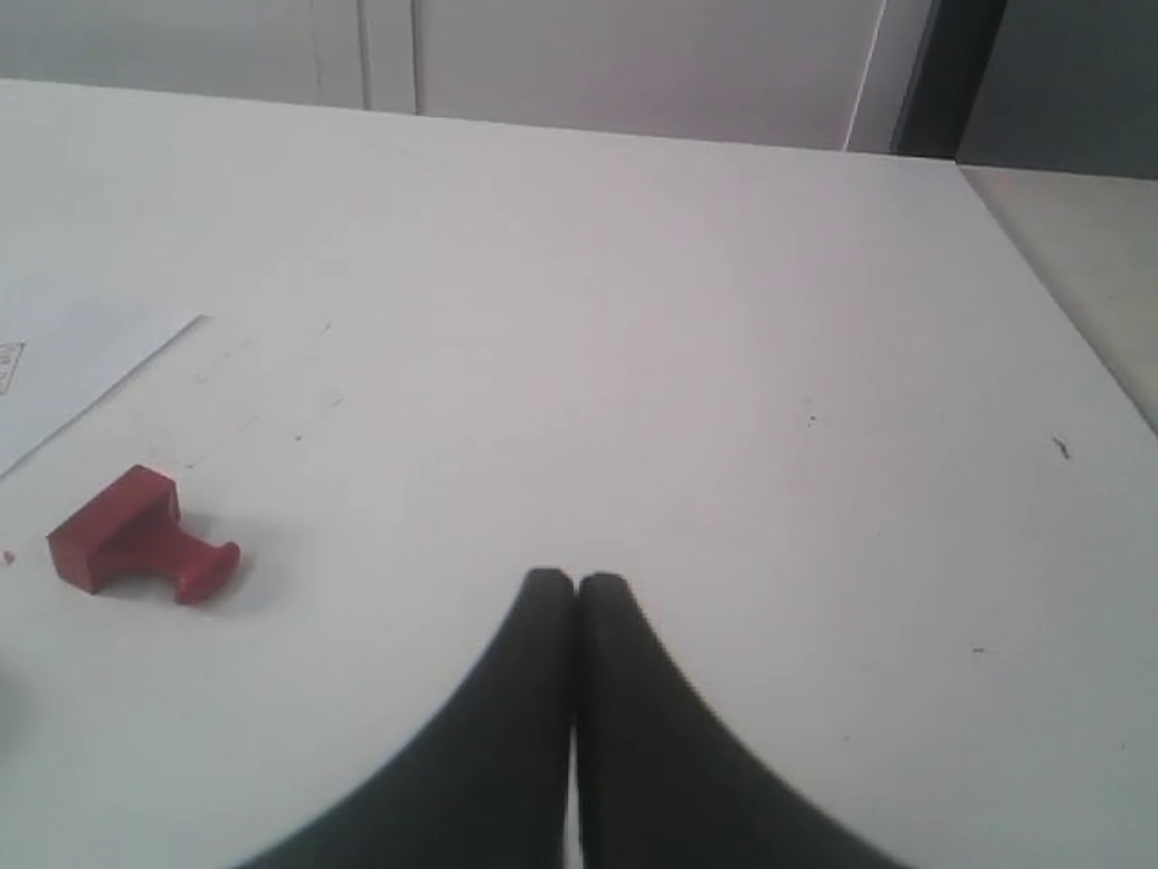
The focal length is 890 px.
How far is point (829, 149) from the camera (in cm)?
78.3
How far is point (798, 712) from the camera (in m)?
0.290
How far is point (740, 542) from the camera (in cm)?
34.9
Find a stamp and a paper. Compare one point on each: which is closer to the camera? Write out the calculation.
Stamp: pixel (136, 538), depth: about 32.5 cm
Paper: pixel (73, 373), depth: about 42.6 cm
Comparison: 32.5 < 42.6
Closer: stamp
